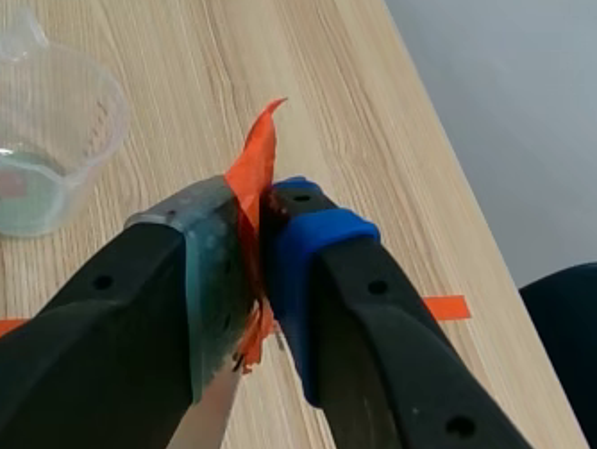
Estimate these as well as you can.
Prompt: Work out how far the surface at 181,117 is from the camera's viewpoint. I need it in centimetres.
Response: around 53.7 centimetres

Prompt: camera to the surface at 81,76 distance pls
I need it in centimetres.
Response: around 41.1 centimetres

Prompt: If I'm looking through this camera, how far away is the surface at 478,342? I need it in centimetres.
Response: around 54.4 centimetres

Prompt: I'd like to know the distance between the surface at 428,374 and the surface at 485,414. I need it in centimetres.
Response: around 0.7 centimetres

